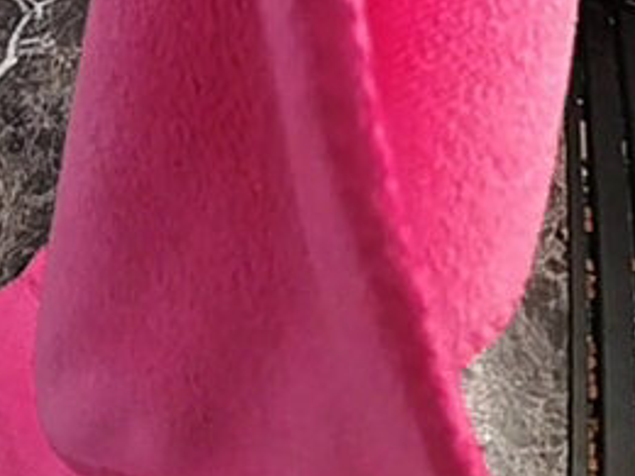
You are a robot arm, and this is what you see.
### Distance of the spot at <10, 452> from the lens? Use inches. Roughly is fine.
13

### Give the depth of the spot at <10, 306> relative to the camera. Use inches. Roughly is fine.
14

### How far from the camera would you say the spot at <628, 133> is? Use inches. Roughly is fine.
20

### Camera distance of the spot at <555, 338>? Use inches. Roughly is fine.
16

